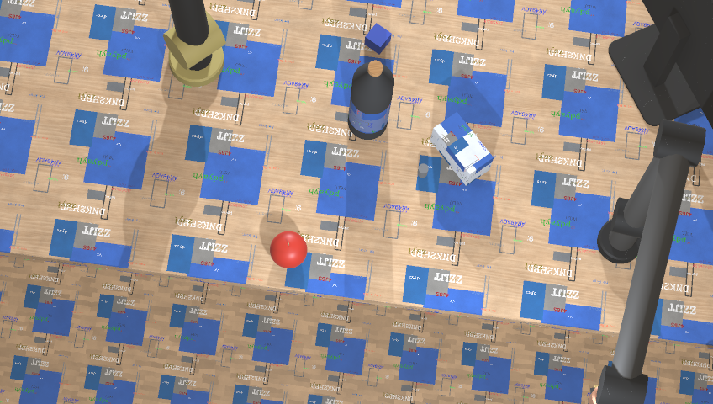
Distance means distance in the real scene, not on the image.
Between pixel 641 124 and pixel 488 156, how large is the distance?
378 millimetres

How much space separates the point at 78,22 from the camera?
4106 millimetres

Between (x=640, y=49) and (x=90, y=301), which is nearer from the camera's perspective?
(x=640, y=49)

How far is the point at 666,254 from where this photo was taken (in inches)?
133.83

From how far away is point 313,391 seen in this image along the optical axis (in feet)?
15.401

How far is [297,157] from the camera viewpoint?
13.221ft

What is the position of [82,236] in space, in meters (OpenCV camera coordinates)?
(-0.586, 0.075, 3.951)

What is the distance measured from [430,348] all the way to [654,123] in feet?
3.215

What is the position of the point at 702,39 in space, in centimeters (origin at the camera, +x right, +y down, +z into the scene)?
(71.6, -33.5, 381.4)

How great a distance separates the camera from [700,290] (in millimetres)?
3977

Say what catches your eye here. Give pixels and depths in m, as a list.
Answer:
- monitor [669, 61]: 3.970 m
- bottle [370, 100]: 3.829 m

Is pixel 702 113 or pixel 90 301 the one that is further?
pixel 90 301

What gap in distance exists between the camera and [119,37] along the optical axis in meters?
4.099

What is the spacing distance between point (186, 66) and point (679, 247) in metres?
1.137

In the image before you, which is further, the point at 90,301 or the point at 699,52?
the point at 90,301

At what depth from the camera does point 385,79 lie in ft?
12.493

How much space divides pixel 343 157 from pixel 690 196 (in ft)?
2.513

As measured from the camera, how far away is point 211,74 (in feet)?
13.268
